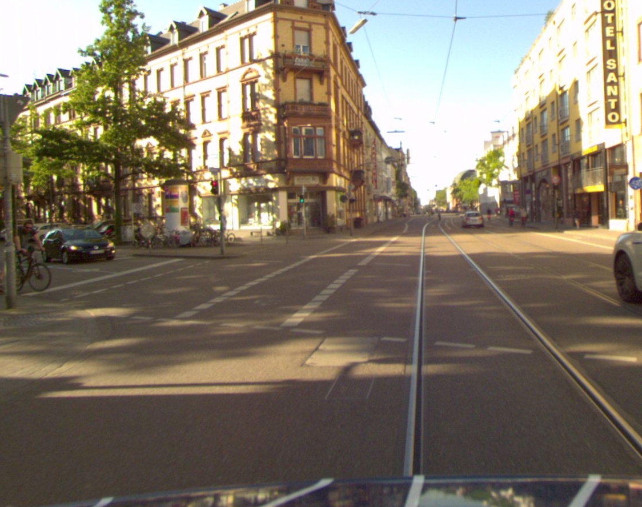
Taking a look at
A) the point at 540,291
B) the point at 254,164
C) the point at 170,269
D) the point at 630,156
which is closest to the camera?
the point at 540,291

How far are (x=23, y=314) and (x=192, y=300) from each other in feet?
9.83

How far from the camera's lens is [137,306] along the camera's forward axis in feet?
37.5

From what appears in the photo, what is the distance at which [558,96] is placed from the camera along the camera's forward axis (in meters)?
38.0

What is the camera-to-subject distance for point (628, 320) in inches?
267

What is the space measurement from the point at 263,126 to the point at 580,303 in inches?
1307

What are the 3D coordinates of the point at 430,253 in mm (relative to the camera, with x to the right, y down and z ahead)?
(4252, 0, 19417)

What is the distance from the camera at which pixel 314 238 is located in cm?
3534

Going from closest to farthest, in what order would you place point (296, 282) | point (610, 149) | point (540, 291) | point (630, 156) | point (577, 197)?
point (540, 291) → point (296, 282) → point (630, 156) → point (610, 149) → point (577, 197)

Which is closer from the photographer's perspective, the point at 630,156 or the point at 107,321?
the point at 107,321

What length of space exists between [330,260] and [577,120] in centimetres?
2522

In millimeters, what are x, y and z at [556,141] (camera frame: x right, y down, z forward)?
(19950, -9444, 40603)

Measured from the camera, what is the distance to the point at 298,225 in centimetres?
3988

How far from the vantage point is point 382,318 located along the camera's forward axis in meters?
8.17

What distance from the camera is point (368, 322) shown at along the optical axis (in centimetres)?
806

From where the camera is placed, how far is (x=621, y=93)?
81.9ft

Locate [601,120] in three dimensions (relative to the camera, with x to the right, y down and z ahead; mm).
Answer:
(17311, -8161, 29031)

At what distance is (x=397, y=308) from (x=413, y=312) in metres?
0.39

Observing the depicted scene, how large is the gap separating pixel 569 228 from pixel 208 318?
3163 centimetres

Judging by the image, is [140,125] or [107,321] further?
[140,125]

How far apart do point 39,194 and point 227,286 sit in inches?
2486

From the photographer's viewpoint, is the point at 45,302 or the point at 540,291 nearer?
the point at 540,291

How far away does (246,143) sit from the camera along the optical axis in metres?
40.4
